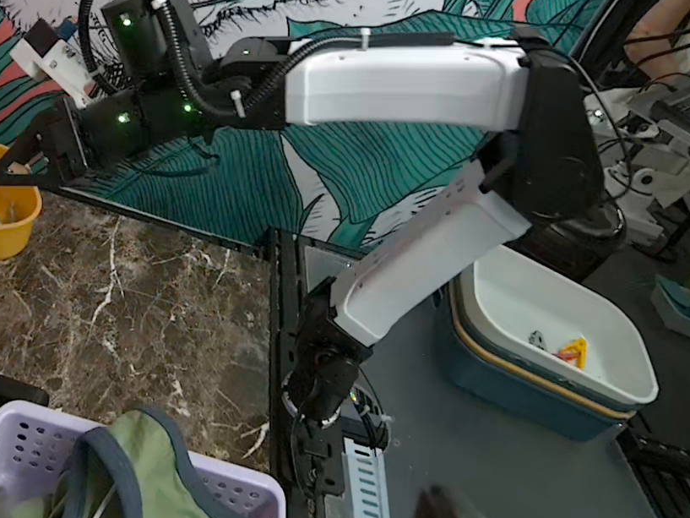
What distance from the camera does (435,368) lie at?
0.869 m

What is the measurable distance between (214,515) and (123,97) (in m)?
0.323

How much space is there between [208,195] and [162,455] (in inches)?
19.73

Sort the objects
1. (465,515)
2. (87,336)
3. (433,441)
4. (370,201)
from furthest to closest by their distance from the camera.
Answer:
(370,201)
(433,441)
(87,336)
(465,515)

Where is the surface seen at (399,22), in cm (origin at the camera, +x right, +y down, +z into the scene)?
(6.6, -29.2, 75.5)

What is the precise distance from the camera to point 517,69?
425 millimetres

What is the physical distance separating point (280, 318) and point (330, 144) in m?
0.252

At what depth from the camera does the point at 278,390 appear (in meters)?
0.702

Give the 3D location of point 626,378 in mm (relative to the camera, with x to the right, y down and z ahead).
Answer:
(350, 139, 885)

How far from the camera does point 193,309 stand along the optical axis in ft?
2.414

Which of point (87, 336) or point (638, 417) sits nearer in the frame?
point (87, 336)

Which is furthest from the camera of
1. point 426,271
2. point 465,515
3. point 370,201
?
point 370,201

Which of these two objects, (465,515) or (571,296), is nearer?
(465,515)

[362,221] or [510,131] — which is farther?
[362,221]

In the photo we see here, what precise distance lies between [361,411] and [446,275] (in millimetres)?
263

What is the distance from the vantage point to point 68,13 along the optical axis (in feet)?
2.232

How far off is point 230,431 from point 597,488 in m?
0.484

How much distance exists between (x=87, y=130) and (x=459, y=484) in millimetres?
566

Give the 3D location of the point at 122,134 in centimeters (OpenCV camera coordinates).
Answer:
(-18.1, -9.4, 42.8)

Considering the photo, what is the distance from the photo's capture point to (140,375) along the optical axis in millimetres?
629

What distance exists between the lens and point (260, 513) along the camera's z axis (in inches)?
20.78

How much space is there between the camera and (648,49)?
81.2 cm

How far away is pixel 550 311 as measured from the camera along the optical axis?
37.27 inches
